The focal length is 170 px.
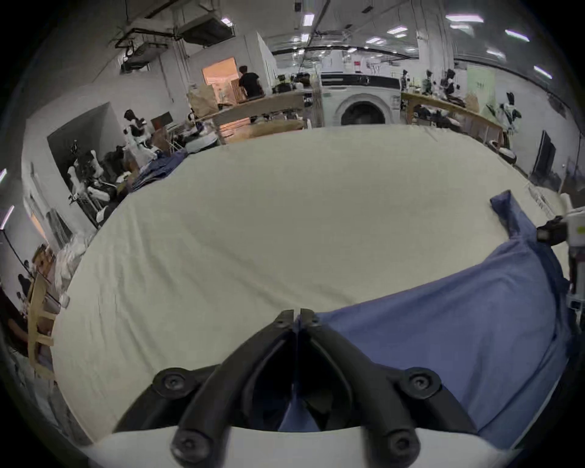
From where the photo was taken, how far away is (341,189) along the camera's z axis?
0.980 feet

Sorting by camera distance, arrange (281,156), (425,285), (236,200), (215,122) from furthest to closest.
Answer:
1. (215,122)
2. (281,156)
3. (236,200)
4. (425,285)

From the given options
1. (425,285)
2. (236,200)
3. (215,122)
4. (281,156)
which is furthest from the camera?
(215,122)

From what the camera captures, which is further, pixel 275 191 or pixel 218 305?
pixel 275 191

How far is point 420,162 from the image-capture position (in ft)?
1.151

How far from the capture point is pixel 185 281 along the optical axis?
0.206 meters

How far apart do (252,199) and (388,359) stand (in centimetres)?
31.3

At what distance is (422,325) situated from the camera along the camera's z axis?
120 millimetres

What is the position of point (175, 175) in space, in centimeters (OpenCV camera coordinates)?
(-43.8, -22.1, 53.1)

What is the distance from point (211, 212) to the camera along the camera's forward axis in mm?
309

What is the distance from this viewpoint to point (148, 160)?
2341 millimetres

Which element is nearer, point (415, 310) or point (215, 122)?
point (415, 310)

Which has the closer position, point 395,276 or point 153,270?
point 395,276

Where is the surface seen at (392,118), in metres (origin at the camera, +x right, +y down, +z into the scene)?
(0.723, -0.844, 0.941)

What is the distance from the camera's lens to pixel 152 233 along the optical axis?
29.9 centimetres

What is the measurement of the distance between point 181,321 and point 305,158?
428 millimetres

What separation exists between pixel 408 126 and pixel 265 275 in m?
0.932

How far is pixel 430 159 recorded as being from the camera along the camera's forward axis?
0.361 meters

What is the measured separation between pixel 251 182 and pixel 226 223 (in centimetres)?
13.0

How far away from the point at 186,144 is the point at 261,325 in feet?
12.654

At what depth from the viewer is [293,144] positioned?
0.519 m

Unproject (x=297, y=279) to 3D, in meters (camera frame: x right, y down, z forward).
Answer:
(0.005, 0.051, 0.191)

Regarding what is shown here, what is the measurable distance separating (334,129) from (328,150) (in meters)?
0.281
